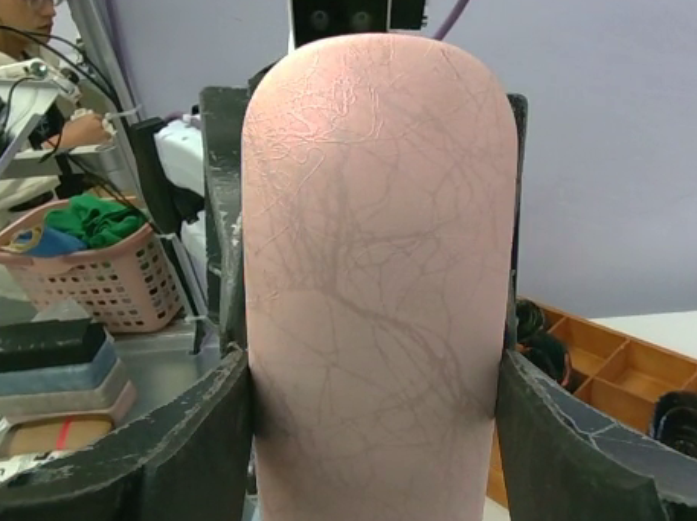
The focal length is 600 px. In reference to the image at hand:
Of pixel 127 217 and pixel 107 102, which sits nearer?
pixel 107 102

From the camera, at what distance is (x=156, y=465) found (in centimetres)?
8.1

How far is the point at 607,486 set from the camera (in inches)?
2.88

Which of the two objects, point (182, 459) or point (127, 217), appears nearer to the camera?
point (182, 459)

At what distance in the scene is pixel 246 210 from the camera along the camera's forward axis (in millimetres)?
134

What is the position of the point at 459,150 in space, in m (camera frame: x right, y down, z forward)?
(0.023, -0.022, 0.121)

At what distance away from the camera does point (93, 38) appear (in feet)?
2.458

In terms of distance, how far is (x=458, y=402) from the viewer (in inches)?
5.22

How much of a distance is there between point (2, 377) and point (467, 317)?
2.547ft

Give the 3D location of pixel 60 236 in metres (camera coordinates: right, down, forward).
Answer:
(-0.417, -0.033, 0.891)

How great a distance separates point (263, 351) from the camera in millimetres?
136

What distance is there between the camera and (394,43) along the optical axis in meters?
0.119

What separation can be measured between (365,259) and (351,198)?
1.3 cm

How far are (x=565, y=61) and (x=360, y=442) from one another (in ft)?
2.223

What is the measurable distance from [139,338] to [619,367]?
0.703m

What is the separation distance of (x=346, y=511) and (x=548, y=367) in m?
0.535

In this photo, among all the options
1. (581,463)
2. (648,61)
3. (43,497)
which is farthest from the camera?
(648,61)

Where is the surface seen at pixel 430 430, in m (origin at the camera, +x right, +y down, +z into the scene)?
(0.019, 0.039, 0.132)

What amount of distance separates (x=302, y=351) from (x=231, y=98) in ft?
0.498

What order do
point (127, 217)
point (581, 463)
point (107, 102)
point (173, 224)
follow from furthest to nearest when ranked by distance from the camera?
point (127, 217) → point (107, 102) → point (173, 224) → point (581, 463)

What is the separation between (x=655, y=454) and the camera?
3.16 inches

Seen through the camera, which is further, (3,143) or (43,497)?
(3,143)

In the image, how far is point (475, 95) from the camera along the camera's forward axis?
12.1 cm
